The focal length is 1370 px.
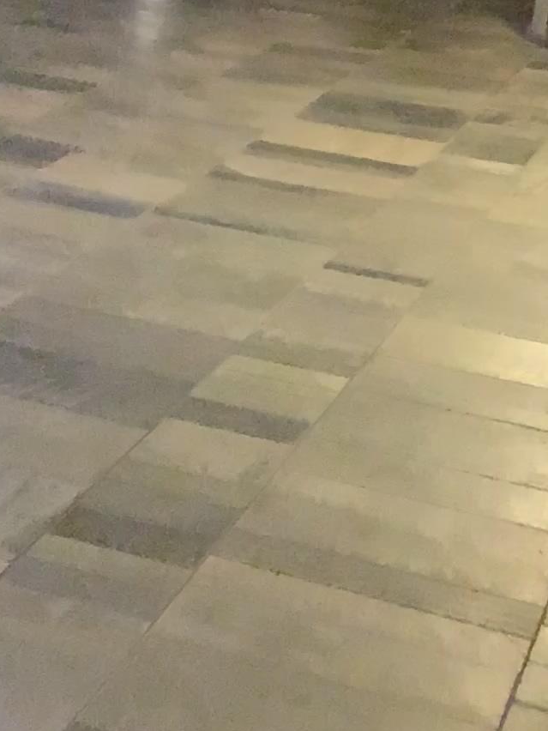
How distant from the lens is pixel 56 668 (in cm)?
214

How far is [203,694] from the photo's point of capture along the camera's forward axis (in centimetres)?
210

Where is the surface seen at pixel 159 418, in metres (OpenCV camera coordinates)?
(-0.25, 0.11, 2.93)

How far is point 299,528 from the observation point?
2546mm

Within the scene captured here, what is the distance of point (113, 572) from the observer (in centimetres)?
239

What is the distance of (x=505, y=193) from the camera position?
443 cm

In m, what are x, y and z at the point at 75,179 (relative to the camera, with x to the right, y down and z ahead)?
(-0.61, -0.57, 4.30)

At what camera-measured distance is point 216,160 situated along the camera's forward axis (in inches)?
180

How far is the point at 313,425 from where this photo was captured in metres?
2.93

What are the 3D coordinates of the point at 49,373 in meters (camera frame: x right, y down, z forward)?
(-0.51, 0.02, 3.10)

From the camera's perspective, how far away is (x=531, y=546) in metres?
2.53

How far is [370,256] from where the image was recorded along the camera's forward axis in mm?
3844
